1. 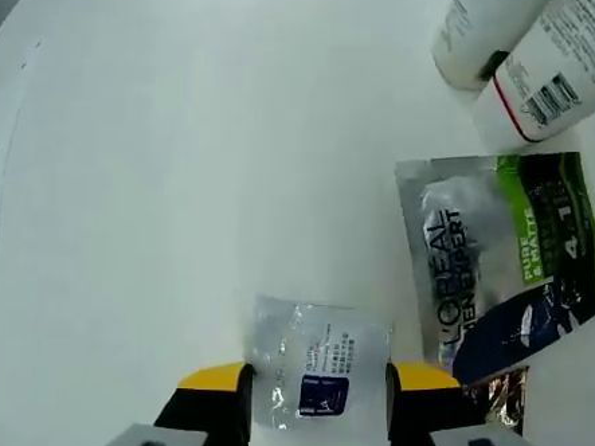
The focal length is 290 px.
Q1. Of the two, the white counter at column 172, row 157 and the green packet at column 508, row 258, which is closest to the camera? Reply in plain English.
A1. The green packet.

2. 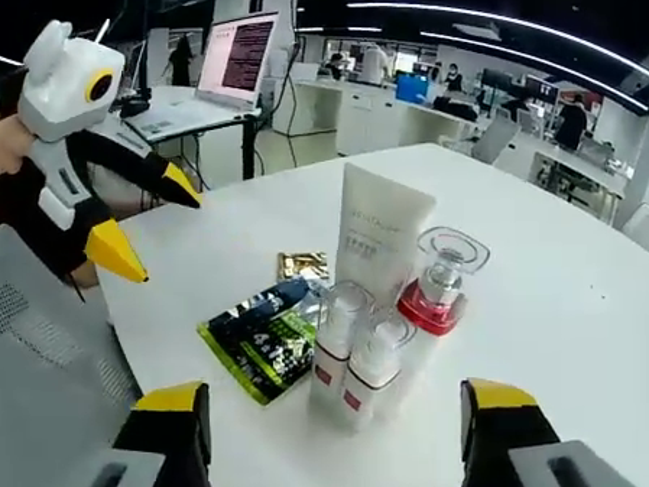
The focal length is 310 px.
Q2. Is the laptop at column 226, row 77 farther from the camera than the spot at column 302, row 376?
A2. Yes.

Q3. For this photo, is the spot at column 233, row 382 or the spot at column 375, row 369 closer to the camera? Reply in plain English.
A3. That would be the spot at column 375, row 369.

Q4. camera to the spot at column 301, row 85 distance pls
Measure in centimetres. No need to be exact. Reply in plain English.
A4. About 318 cm from the camera.

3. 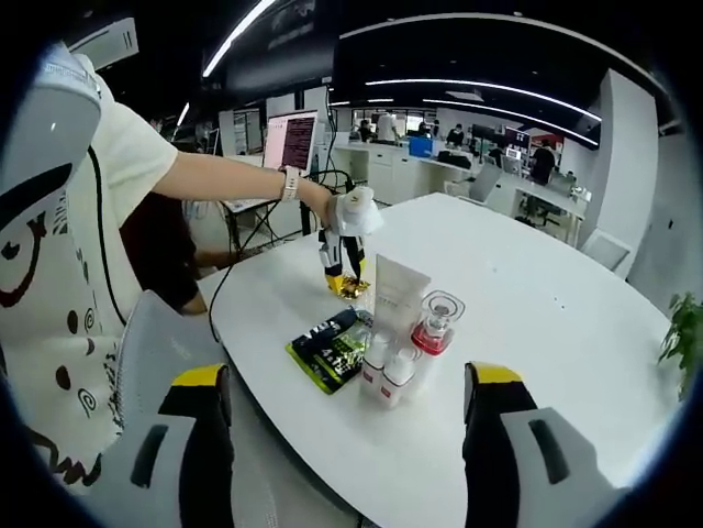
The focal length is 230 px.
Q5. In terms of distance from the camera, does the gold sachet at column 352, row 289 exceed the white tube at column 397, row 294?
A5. Yes.

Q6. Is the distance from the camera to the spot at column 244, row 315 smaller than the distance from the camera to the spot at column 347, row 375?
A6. No.

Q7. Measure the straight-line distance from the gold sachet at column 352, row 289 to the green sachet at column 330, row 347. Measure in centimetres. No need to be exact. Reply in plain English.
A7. Straight line: 14 cm.

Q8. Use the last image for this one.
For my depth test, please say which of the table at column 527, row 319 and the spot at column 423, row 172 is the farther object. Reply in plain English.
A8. The spot at column 423, row 172 is more distant.

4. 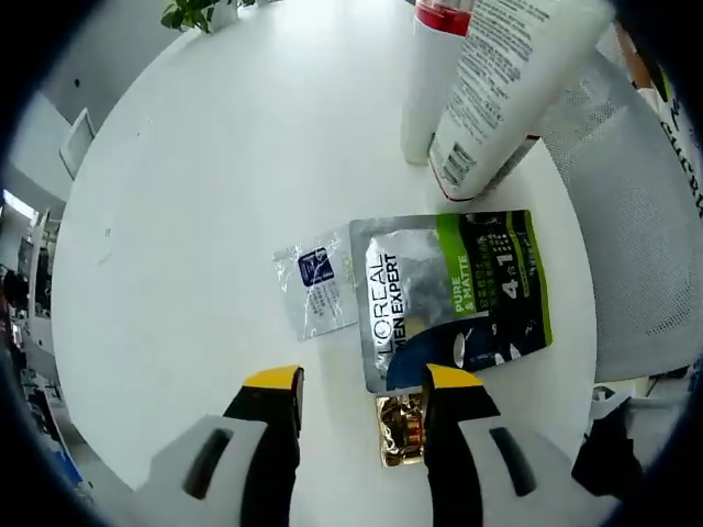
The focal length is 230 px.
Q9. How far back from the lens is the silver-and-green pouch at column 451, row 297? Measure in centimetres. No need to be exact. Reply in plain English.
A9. Its depth is about 15 cm.

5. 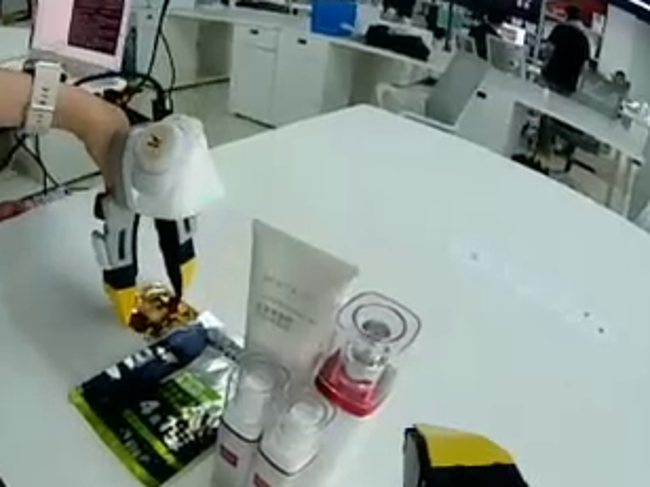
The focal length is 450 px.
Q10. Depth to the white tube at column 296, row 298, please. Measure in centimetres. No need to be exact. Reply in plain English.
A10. Approximately 23 cm.

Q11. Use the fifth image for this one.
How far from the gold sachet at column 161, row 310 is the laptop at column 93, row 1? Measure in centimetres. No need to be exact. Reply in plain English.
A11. About 54 cm, straight-line.

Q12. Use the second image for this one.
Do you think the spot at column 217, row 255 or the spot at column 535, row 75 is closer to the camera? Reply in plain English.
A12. It's the spot at column 217, row 255.

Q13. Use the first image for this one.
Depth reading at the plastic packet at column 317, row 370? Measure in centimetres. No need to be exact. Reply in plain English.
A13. The depth is 12 cm.

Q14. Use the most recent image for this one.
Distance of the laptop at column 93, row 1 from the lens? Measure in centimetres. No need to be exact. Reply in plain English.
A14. Its depth is about 58 cm.

